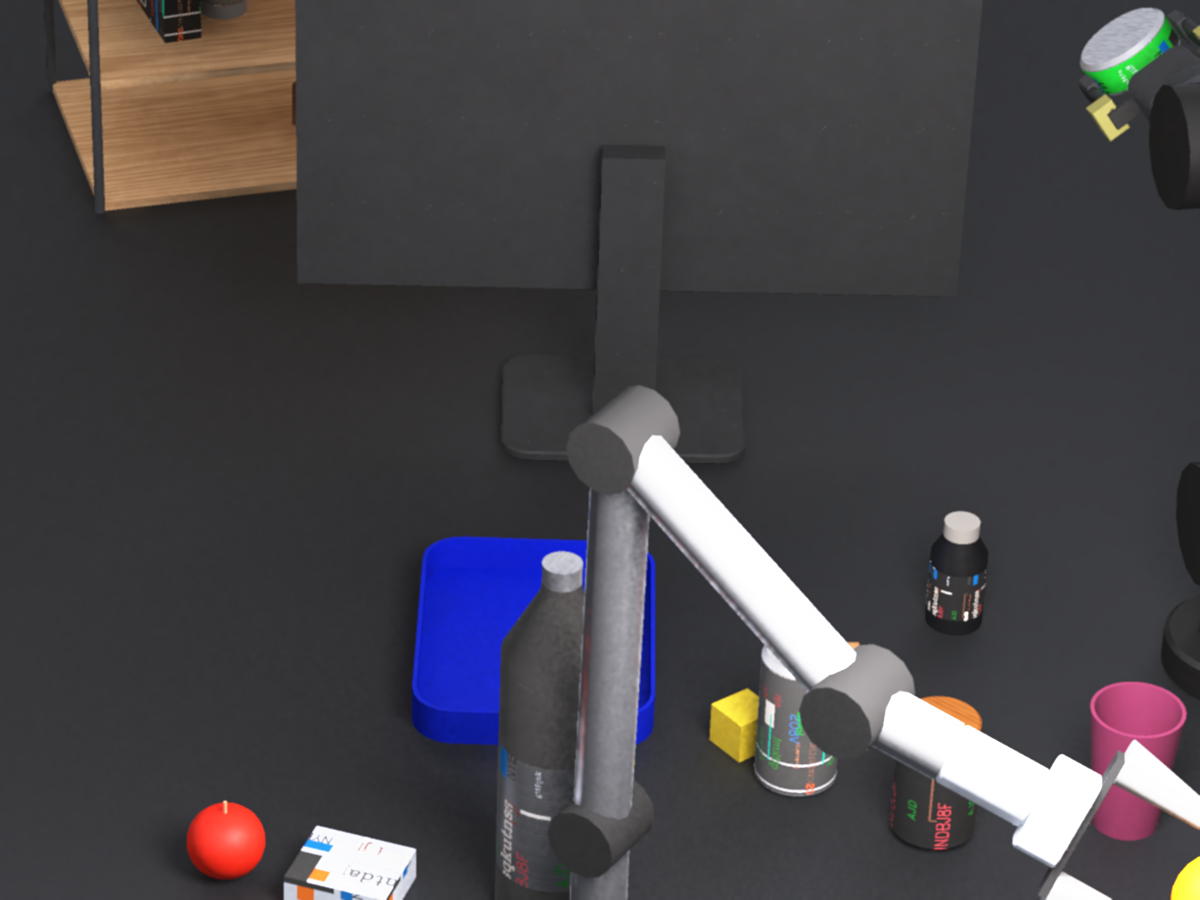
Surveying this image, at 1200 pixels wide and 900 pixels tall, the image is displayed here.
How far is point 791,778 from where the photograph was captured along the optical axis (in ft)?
11.123

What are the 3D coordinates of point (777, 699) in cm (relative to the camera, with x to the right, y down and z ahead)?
(14.0, 19.7, 335.7)

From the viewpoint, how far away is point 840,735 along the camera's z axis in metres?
2.847

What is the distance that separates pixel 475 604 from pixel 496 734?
196 mm

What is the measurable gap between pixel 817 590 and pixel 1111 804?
0.402 metres

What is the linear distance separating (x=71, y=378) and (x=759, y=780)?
0.853 meters

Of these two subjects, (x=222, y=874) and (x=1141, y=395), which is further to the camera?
(x=1141, y=395)

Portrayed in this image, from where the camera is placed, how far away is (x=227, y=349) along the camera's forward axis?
395.8cm

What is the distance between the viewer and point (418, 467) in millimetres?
3797

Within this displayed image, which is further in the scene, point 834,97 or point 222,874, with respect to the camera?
point 834,97

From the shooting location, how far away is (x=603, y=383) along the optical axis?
3832mm

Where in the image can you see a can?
(1127, 48)

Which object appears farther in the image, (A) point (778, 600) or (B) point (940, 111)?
(B) point (940, 111)

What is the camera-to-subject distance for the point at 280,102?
14.287ft

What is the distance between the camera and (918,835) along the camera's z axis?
10.957ft

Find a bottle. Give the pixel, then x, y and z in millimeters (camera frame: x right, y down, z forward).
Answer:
(957, 577), at (300, 107, 3570)

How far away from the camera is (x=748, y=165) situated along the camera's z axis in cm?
374.5

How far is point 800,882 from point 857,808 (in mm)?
109

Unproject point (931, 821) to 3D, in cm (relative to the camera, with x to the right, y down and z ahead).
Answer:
(25.9, 29.0, 332.9)
